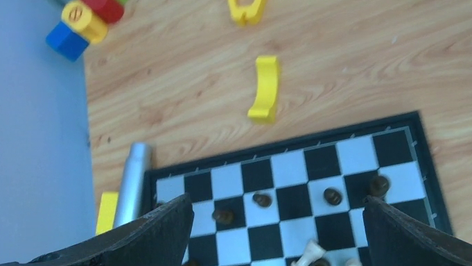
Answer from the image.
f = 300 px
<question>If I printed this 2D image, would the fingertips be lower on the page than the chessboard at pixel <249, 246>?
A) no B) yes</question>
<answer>A) no</answer>
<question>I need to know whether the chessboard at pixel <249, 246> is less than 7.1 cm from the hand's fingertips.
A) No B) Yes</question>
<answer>A) No</answer>
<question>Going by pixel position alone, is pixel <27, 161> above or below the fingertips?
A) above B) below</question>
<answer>A) above</answer>
